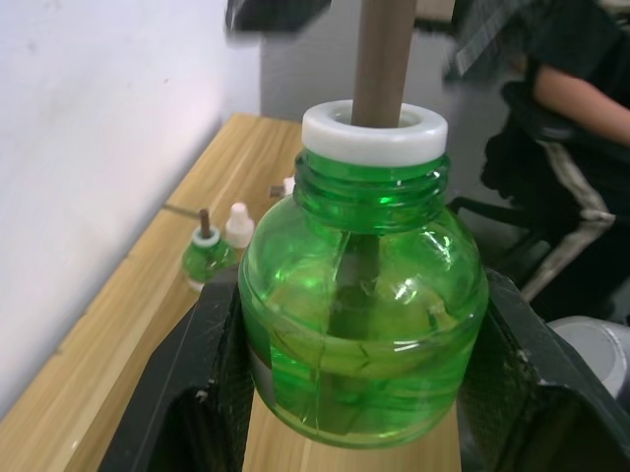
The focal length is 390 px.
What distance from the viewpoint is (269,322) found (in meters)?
0.07

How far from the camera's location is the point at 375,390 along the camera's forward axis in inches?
2.53

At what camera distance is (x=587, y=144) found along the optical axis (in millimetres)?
820

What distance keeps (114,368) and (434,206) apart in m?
0.30

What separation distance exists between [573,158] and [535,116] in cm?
13.1

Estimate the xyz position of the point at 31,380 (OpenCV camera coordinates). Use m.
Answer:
(-0.220, 0.112, 0.296)

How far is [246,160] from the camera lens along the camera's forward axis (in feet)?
1.60

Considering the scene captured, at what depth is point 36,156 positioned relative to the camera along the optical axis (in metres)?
0.28

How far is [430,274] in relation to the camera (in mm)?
64

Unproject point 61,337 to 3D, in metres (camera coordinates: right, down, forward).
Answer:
(-0.214, 0.086, 0.323)

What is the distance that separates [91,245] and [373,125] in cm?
35.5

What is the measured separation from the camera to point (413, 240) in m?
0.06

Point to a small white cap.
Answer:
[236, 224]

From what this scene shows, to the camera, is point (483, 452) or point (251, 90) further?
point (251, 90)

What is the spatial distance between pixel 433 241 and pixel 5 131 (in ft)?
0.97

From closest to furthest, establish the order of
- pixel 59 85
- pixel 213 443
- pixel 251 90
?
1. pixel 213 443
2. pixel 59 85
3. pixel 251 90

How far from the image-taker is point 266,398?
2.95 inches

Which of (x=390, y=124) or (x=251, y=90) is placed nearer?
(x=390, y=124)
